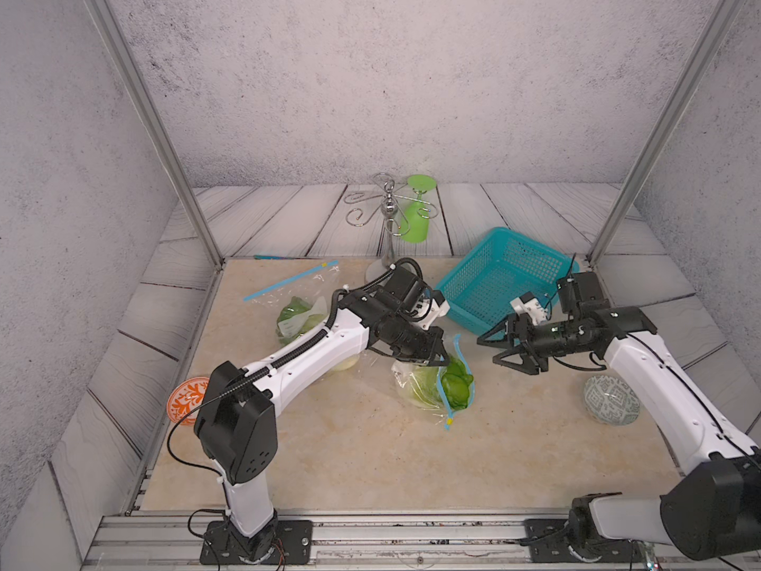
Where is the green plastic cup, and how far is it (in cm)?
(416, 222), 109.3 cm
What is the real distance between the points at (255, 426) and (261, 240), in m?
0.868
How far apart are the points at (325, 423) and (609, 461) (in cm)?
61.8
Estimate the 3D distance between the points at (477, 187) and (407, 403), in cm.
60.3
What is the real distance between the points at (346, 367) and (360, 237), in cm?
43.9
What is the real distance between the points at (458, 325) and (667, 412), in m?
0.606
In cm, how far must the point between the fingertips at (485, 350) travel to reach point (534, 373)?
9.6
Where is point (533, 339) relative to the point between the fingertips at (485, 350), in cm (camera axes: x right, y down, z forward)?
6.2, -3.3, -8.0
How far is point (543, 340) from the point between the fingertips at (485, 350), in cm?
12.1
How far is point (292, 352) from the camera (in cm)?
50.8
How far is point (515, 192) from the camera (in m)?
1.107
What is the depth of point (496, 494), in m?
0.808
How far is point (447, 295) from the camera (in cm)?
107.5
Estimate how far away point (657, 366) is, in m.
0.503
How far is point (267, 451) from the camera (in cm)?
48.9
